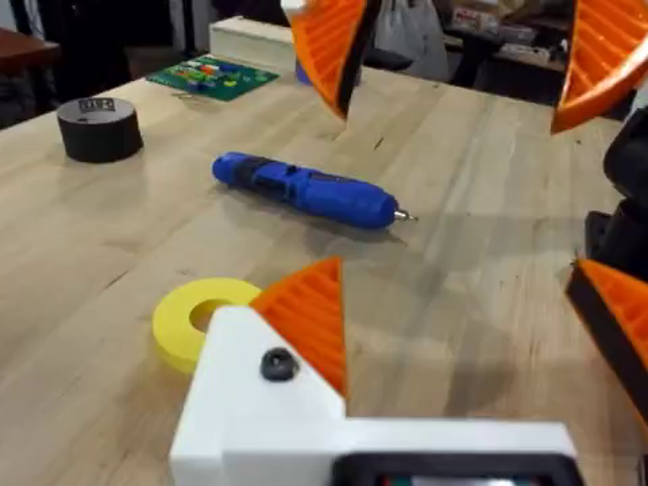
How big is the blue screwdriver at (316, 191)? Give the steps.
Actual size ≈ 22.4 cm
Endpoints: (213, 163), (415, 219)
Size in pixels = √((415 - 213)² + (219 - 163)²) = 210 px
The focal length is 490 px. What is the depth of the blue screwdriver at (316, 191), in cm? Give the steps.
Distance = focal length · actual size / size in pixels = 490 · 22.4 / 210 = 52.3 cm
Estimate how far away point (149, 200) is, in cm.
51.4
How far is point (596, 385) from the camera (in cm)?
37.0
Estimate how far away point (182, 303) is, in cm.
37.4
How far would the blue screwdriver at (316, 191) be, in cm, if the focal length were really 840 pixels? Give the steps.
Distance = focal length · actual size / size in pixels = 840 · 22.4 / 210 = 89.6 cm
